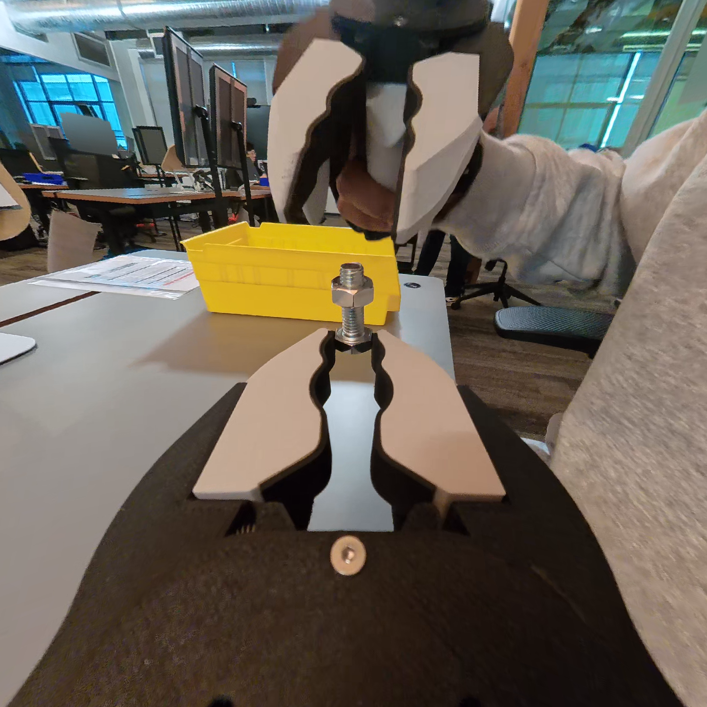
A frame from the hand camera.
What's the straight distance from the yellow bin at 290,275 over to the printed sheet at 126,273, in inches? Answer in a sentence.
The yellow bin at 290,275 and the printed sheet at 126,273 sit about 16.8 inches from each other.
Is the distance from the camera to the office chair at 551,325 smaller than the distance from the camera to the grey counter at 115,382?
No.
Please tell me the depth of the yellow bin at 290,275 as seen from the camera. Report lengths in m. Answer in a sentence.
The yellow bin at 290,275 sits 0.395 meters from the camera.
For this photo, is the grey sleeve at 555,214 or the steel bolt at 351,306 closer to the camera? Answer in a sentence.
For the grey sleeve at 555,214 versus the steel bolt at 351,306, closer to the camera is the steel bolt.
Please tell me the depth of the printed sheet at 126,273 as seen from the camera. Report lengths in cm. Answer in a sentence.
Measured from the camera, the printed sheet at 126,273 is 59.6 centimeters away.
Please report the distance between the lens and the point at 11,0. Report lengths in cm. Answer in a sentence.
The point at 11,0 appears at a camera distance of 419.5 centimeters.
